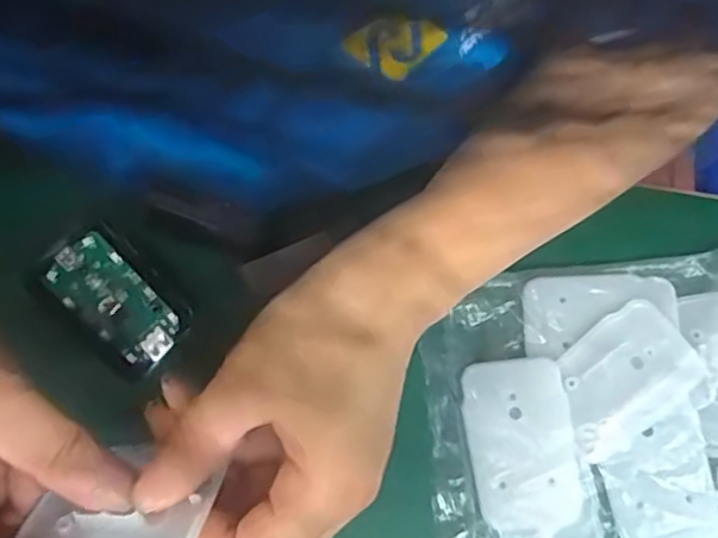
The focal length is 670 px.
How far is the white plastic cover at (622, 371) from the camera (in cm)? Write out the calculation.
Endpoints: (576, 439), (690, 345)
Real size ≈ 6.5 cm
Size in pixels = √((690 - 576)² + (439 - 345)²) = 148 px
Distance from the camera = focal length · real size / size in pixels = 670 · 6.5 / 148 = 29.4 cm
